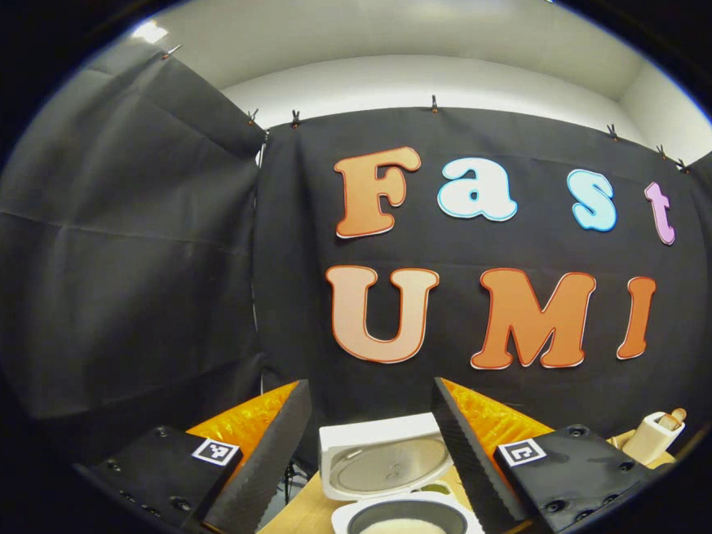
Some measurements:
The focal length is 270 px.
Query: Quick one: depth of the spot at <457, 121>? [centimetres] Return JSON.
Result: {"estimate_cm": 72.1}
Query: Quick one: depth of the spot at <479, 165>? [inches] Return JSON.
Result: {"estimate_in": 26.3}
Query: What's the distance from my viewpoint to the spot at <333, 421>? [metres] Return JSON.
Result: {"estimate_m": 0.714}
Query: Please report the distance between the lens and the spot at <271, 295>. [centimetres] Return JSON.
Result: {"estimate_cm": 81.4}
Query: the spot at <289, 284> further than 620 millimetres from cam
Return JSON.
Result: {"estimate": true}
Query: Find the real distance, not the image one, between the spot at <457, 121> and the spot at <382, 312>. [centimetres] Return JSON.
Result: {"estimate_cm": 76.5}
